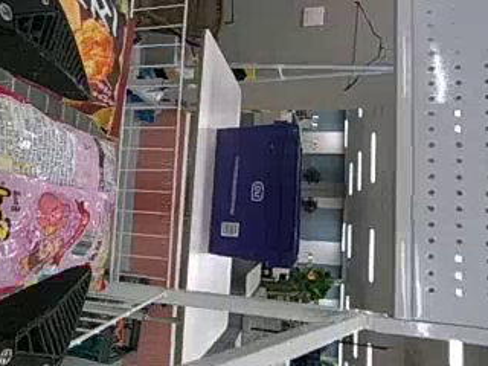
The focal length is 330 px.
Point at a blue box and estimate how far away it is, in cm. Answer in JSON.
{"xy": [258, 163], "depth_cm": 124.8}
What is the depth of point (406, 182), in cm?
33.5
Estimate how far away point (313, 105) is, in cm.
255.4
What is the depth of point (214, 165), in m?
1.318
